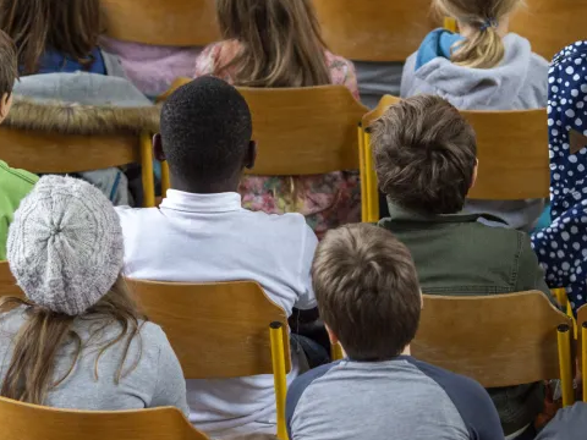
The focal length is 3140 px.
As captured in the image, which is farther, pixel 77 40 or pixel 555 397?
pixel 77 40

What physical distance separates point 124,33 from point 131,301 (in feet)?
12.3

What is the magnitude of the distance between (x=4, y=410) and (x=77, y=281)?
13.8 inches

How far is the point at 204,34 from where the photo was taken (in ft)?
30.6

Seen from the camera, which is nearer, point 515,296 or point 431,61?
point 515,296

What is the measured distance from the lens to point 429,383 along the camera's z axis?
5381mm

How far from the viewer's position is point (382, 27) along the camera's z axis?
29.6 feet

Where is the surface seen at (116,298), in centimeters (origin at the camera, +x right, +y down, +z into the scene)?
(-32, 14, 569)

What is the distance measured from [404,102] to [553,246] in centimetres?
82

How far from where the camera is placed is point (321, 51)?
823 centimetres

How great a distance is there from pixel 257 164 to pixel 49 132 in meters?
0.53

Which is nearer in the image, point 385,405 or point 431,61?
point 385,405

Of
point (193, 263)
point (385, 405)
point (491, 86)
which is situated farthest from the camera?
point (491, 86)

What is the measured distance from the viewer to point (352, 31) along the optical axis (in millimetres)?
9068

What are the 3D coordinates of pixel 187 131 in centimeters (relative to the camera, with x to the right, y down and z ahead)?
(-22, -19, 659)

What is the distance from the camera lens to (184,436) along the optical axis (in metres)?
5.25

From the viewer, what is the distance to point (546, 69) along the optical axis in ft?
26.7

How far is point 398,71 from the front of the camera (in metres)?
9.29

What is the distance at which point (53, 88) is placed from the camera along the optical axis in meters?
7.99

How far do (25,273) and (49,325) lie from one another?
103mm

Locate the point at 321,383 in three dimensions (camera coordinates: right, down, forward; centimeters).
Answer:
(5, 28, 547)

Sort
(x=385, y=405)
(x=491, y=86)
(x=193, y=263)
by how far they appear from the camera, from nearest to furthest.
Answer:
(x=385, y=405) → (x=193, y=263) → (x=491, y=86)

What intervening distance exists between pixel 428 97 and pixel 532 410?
70 centimetres
